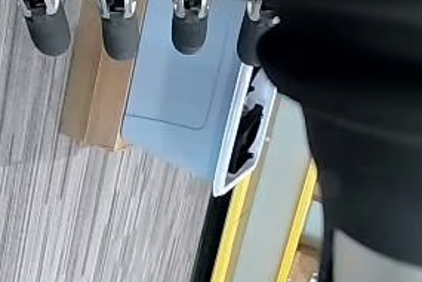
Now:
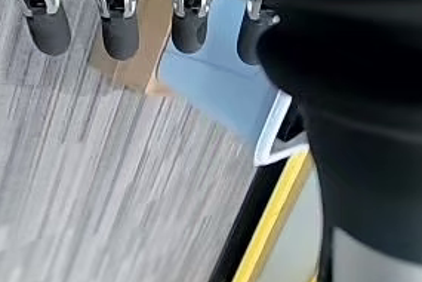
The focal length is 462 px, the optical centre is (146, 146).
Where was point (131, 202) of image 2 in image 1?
[108, 240]
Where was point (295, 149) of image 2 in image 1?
[243, 174]
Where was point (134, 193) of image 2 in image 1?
[110, 232]
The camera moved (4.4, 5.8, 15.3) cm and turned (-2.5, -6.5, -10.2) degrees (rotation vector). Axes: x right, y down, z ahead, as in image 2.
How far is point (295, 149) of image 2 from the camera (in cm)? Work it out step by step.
Match in image 1: (243, 174)
Lens distortion: small
Without the rotation = (243, 174) rotated by (2.5, 6.5, 10.2) degrees = (294, 176)
Shift in y = 176 − 149 = 27 px
Pixels from centre = 176 − 146 = 30 px
Depth = (focal length × move down − pixels from centre × move ahead) / shift = (462 × 5.8 − 30 × 15.3) / 27 = (2679.6 − 459) / 27 = 2220.6 / 27 = 82.2 cm
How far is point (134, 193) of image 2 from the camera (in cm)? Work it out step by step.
Match in image 1: (110, 232)
Lens distortion: small
Without the rotation = (110, 232) rotated by (2.5, 6.5, 10.2) degrees = (150, 208)
Shift in x = 150 − 134 = 16 px
Pixels from centre = 150 − 146 = 4 px
Depth = (focal length × move right − pixels from centre × move ahead) / shift = (462 × 4.4 − 4 × 15.3) / 16 = (2032.8 − 61.2) / 16 = 1971.6 / 16 = 123.2 cm
